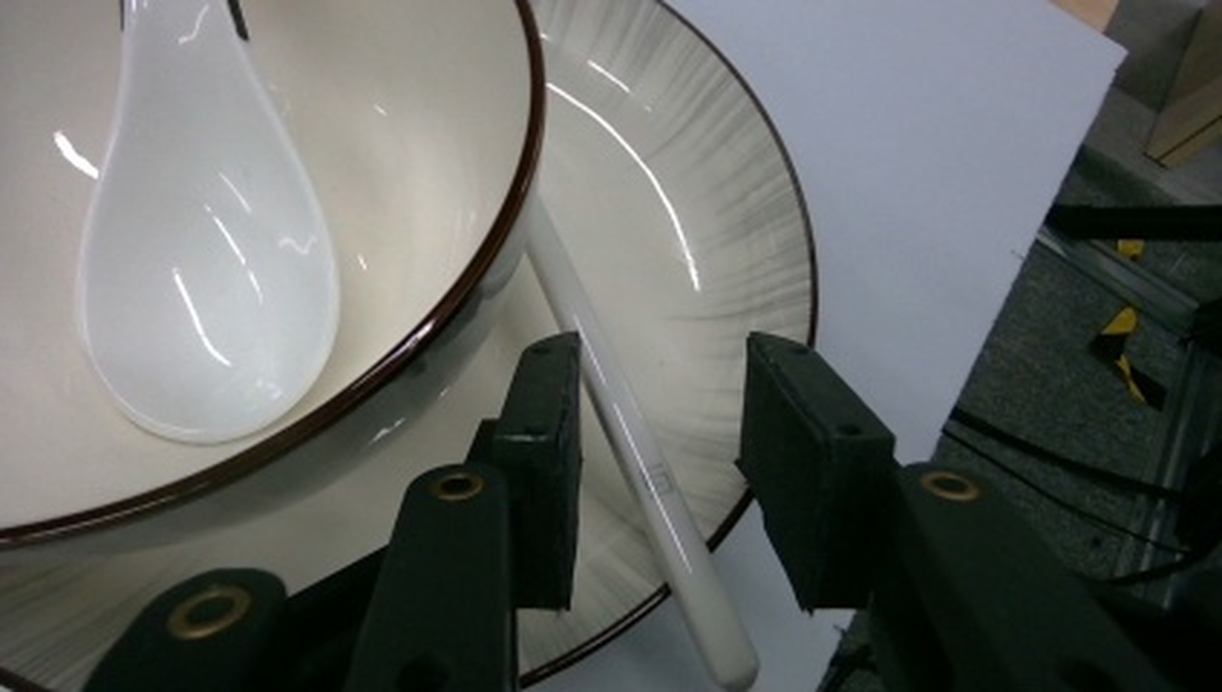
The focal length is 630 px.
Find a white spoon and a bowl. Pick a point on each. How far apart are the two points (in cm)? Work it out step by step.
White spoon: at (206, 281), depth ≈ 10.7 cm
Bowl: at (387, 73), depth ≈ 11.1 cm
Offset in the image plane ≈ 4.8 cm
Depth offset = 11.1 - 10.7 = 0.4 cm
Distance = sqrt(offset in the image plane^2 + depth offset^2) = sqrt(4.8^2 + 0.4^2) = 4.8 cm
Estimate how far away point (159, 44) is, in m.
0.101
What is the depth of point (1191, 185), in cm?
113.3
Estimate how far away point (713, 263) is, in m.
0.145
